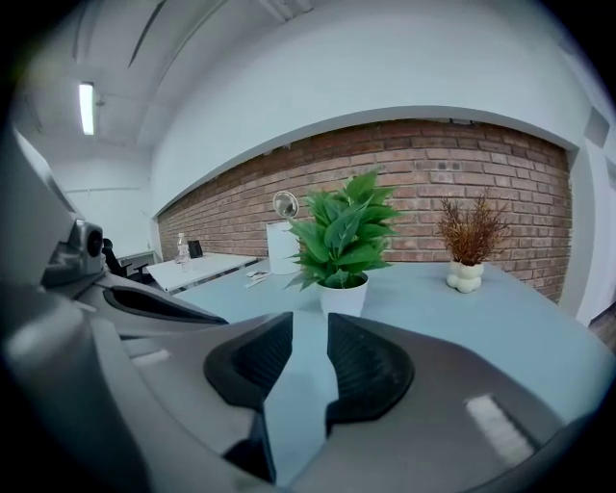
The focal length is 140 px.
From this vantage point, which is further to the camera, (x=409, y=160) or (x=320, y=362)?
(x=409, y=160)

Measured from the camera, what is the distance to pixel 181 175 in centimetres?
110.1

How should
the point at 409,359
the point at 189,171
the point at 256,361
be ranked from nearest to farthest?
the point at 409,359, the point at 256,361, the point at 189,171

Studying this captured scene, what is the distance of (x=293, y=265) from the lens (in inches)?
23.20

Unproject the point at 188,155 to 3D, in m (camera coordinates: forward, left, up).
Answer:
(0.991, 1.139, 0.823)

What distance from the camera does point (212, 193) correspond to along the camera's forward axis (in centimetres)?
110.3

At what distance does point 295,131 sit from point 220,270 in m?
0.804

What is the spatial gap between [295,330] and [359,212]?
246mm

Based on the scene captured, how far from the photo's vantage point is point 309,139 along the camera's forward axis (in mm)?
682

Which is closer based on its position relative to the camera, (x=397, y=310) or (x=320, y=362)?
(x=320, y=362)

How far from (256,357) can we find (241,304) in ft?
1.182

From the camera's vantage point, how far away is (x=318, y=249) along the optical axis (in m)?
0.212

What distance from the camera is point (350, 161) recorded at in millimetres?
624

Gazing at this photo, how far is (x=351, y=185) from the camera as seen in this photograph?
0.219 metres

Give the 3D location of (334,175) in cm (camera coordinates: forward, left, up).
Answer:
(66.9, -11.7, 33.3)

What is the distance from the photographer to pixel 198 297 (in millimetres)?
401

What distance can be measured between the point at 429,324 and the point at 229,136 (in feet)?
4.109

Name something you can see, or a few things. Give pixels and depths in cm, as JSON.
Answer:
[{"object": "plant", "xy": [345, 236], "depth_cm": 20.8}]
